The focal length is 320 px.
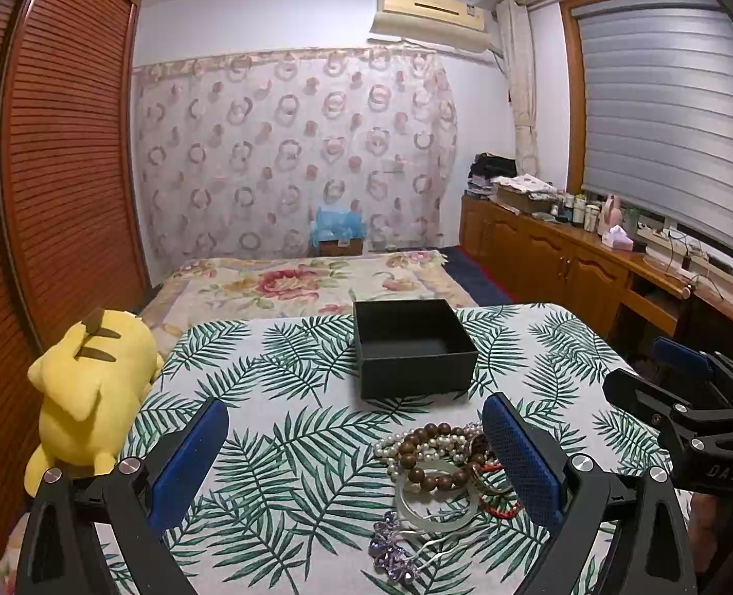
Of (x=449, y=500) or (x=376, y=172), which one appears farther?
(x=376, y=172)

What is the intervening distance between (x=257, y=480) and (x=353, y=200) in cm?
213.7

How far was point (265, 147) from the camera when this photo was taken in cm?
188.5

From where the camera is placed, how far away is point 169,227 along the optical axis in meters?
1.918

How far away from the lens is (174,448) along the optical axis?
7.1 centimetres

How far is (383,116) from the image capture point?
1963 millimetres

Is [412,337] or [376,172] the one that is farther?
[376,172]

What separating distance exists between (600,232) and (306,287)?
155.7cm

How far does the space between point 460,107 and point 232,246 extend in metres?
1.994

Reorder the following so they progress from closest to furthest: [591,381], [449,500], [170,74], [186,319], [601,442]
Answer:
[449,500] → [601,442] → [591,381] → [186,319] → [170,74]

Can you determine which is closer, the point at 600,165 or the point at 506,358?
the point at 506,358

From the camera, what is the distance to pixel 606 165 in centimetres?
140.4

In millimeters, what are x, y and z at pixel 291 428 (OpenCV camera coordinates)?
(-75, 132, 294)

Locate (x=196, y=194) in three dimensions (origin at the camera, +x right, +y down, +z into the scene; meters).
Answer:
(-1.169, -0.724, 1.882)

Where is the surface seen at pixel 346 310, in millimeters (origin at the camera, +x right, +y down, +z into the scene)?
(-70, 45, 1101)

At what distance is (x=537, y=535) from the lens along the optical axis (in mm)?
176

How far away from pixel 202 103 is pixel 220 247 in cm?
106.5

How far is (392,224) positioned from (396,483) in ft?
7.180

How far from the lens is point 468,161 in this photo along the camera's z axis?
7.289 ft

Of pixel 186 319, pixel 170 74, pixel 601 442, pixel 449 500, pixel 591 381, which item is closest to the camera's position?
pixel 449 500

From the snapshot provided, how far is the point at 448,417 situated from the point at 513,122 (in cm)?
261.9

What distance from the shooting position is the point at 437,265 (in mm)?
1521

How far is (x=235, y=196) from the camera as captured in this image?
1969 mm
